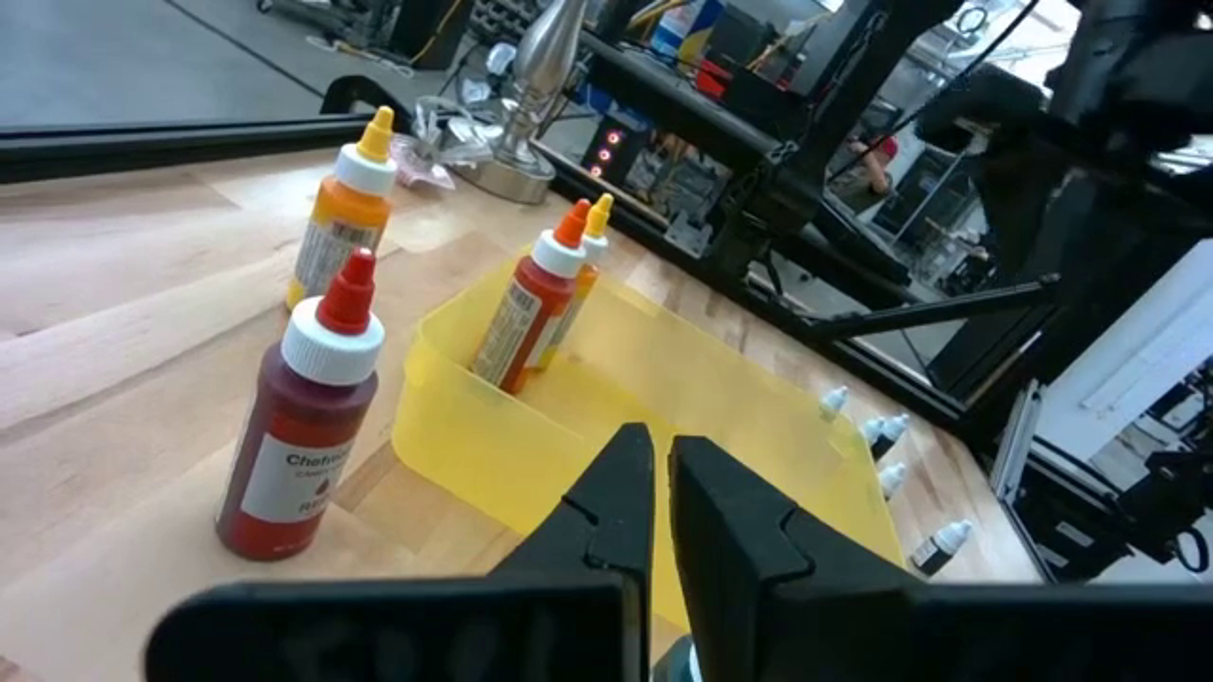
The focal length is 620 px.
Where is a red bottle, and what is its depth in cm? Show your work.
Position in the image: (304, 436)
Endpoints: (257, 387), (361, 422)
Apparent span = √((361 − 257)² + (422 − 387)²) = 110 px
Real span ≈ 3.3 cm
Distance = focal length × real span / apparent span = 620 × 3.3 / 110 = 18.6 cm
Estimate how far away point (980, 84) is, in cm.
36.5
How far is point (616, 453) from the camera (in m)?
0.091
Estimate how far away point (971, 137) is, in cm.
38.1
